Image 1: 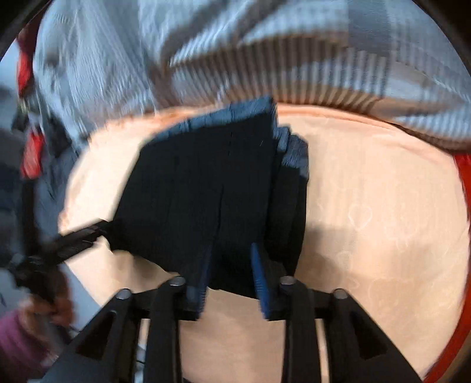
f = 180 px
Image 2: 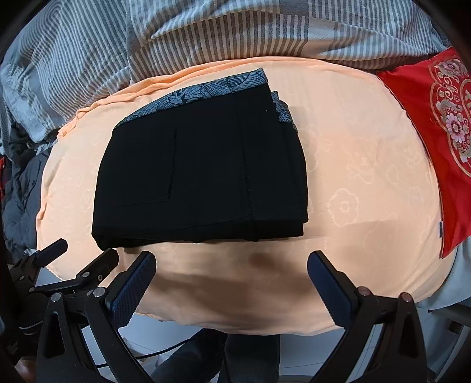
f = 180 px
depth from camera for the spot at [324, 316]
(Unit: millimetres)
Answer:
181
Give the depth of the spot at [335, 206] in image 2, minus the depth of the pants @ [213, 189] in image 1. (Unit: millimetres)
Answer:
38
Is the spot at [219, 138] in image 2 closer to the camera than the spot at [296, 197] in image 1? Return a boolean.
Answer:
false
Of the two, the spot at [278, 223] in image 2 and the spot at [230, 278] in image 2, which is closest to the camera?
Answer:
spot at [278, 223] in image 2
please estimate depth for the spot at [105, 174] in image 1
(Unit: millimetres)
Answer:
380
